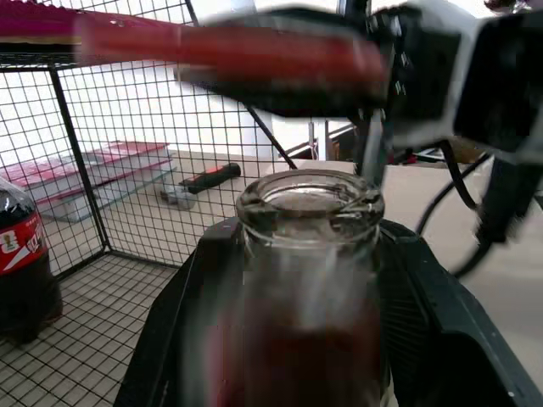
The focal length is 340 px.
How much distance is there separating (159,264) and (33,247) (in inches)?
4.47

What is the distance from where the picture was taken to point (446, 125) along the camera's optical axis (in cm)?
12.4

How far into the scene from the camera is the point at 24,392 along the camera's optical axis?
21.8 centimetres

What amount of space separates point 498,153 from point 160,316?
0.115m

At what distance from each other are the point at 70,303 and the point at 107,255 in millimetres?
79

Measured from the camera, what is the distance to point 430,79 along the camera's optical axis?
118 millimetres

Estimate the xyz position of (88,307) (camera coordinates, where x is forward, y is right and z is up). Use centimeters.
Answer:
(29.3, -16.5, -9.2)

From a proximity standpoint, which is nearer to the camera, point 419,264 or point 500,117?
point 419,264

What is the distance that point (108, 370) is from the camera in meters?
0.229

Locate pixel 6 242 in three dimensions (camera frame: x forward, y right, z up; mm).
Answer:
(251, -206, -29)

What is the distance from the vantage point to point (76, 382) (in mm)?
222

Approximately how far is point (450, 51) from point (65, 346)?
0.308 metres

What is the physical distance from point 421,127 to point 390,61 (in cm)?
2.8

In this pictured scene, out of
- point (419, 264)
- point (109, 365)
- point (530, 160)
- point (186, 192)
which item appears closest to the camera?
point (419, 264)

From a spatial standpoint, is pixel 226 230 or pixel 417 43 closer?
pixel 226 230

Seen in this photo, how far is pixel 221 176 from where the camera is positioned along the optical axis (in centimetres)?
60.4

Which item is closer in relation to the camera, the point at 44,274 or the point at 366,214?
the point at 366,214

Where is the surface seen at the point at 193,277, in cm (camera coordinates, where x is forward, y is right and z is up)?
(7.1, -1.7, -1.6)

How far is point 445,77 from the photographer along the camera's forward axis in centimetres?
11.8

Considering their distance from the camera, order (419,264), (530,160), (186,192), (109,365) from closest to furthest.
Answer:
(419,264) → (530,160) → (109,365) → (186,192)

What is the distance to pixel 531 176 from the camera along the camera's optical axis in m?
0.135

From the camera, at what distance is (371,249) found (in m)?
0.073

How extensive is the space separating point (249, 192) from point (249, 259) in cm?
1.8
